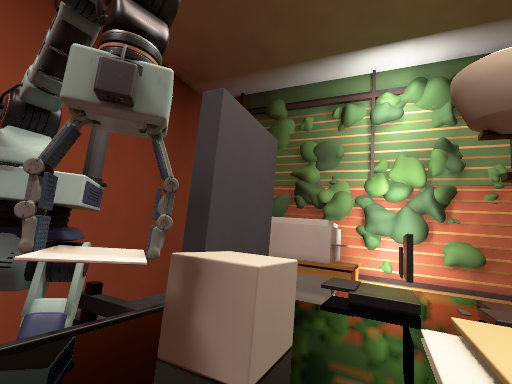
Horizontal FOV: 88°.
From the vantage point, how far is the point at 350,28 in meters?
2.237

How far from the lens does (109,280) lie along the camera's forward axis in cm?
242.6

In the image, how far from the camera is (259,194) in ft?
3.758

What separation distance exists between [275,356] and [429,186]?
2.542 metres

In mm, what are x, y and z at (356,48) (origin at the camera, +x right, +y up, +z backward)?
(926, 1322, -2459)

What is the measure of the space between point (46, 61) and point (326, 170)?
99.03 inches

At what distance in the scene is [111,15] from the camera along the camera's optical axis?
26.9 cm

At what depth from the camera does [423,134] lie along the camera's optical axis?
97.37 inches

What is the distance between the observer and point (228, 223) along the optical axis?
36.41 inches

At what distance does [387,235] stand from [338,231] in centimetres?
47.3

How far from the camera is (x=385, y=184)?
2440mm

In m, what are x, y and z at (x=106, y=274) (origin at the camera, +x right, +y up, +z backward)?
(-1.343, -0.741, -2.400)

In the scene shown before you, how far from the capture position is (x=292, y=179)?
2.955 meters

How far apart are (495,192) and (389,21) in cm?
162.8

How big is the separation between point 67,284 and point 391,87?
11.161 ft

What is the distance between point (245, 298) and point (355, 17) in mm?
2512

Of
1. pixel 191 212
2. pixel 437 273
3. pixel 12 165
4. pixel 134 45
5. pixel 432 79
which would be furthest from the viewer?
pixel 432 79

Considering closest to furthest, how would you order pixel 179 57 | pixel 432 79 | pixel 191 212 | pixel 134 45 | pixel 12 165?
pixel 134 45 < pixel 12 165 < pixel 191 212 < pixel 432 79 < pixel 179 57

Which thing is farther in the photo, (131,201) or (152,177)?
(152,177)

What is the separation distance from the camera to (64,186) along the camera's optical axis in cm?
64.4

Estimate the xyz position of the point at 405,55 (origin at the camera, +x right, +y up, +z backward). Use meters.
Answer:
(1.394, 1.273, -2.491)
